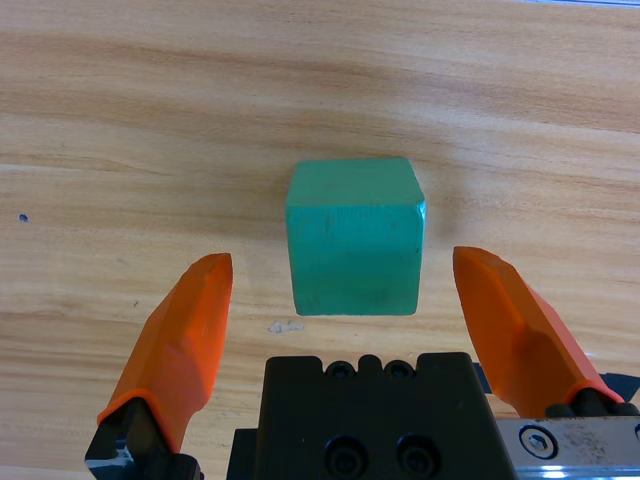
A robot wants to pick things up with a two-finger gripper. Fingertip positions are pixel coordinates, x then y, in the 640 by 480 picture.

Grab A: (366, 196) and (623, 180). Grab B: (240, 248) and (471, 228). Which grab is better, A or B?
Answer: B

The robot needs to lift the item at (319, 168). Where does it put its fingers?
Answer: [[269, 220], [437, 219]]

